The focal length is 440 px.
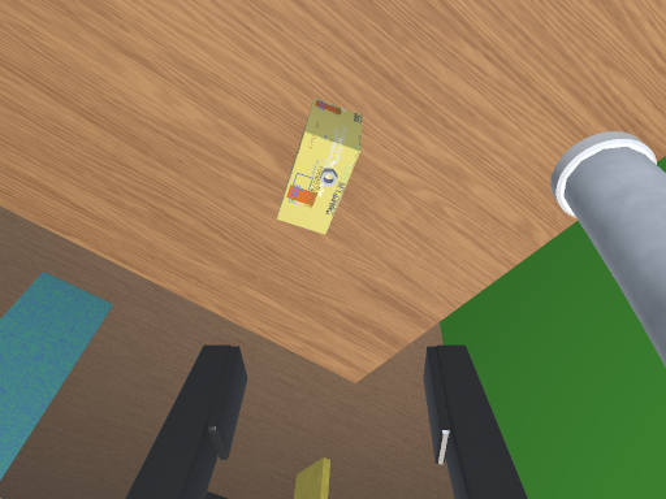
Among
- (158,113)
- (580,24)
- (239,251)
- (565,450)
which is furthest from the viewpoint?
(565,450)

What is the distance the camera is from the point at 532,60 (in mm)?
380

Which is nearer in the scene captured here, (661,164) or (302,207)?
(302,207)

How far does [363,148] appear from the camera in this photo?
0.44 meters

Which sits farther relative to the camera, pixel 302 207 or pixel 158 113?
pixel 158 113

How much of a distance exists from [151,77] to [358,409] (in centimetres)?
227.6

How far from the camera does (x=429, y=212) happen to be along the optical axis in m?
0.48

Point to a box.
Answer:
(316,155)

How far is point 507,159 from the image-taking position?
0.44 metres

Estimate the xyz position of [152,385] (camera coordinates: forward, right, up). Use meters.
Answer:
(2.389, -0.986, -0.744)

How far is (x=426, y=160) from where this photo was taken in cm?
44.4

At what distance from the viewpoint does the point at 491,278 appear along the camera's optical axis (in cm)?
53.5

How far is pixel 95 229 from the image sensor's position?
528mm

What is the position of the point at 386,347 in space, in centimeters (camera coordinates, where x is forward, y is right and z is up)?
(62.8, 7.8, -14.1)

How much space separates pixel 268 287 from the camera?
57.0 cm

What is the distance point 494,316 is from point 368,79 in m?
0.61

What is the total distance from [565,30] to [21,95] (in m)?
0.51

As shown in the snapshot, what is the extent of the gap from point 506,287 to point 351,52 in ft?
2.08

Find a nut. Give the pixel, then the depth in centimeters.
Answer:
[328, 181], 37.2 centimeters
